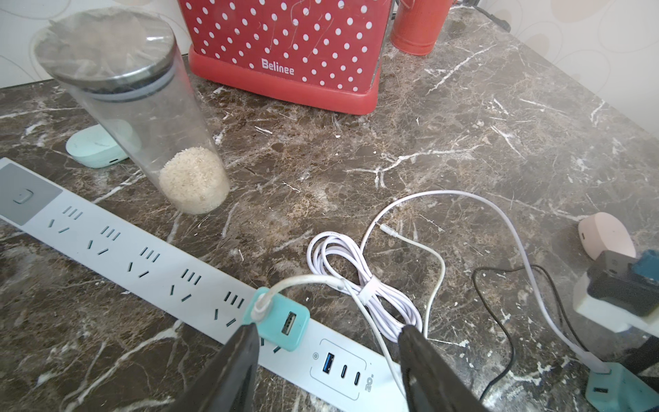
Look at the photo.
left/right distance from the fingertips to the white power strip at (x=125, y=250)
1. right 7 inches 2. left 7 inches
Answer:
2
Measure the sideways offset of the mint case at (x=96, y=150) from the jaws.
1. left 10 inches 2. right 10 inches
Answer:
1
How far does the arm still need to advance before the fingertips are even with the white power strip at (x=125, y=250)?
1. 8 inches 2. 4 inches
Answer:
2
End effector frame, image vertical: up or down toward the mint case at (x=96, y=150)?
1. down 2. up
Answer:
2
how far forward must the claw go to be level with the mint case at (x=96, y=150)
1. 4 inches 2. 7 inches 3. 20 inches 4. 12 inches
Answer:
2
